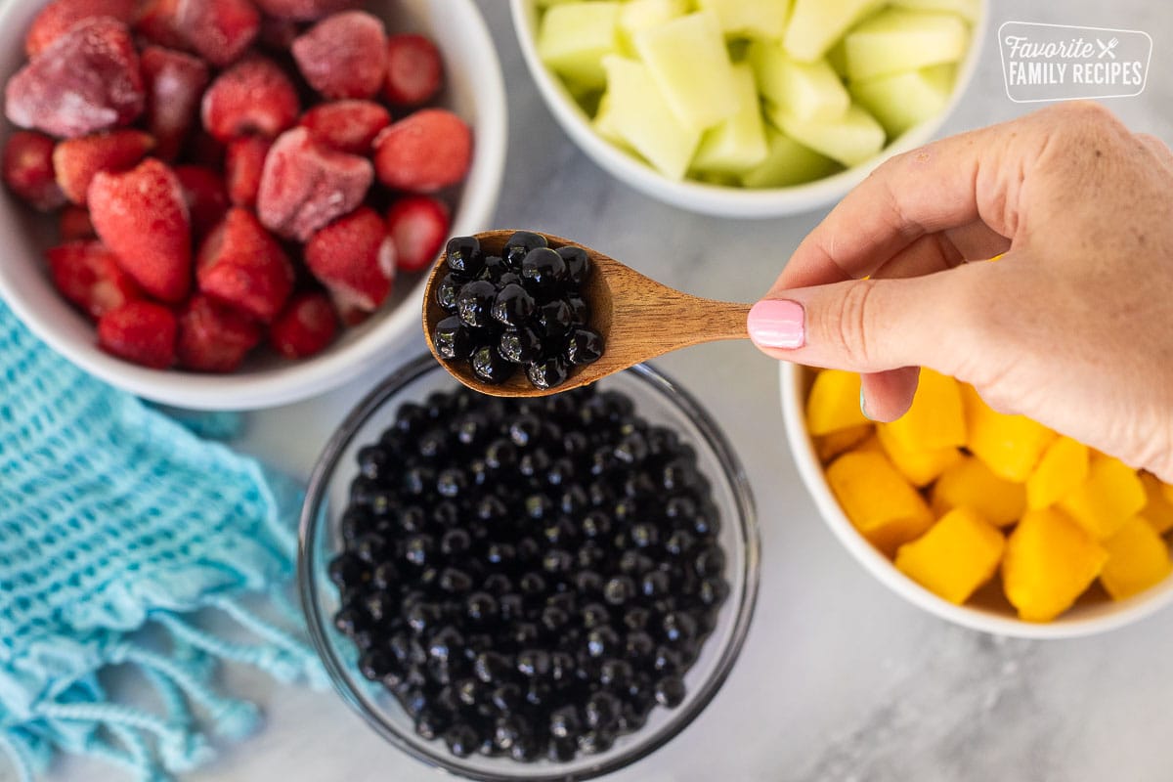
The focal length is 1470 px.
What's the frozen strawberry at pixel <146, 227>'s width?
a: 0.4 centimeters
b: 1.4 centimeters
c: 0.7 centimeters
d: 2.5 centimeters
=> d
Between the wooden spoon and the frozen strawberry at pixel <146, 227>, which is nearer the lens?
a: the frozen strawberry
b: the wooden spoon
=> b
Roughly how long would you say the frozen strawberry at pixel <146, 227> is?
a: 7.6 centimeters
b: 3.9 centimeters
=> b
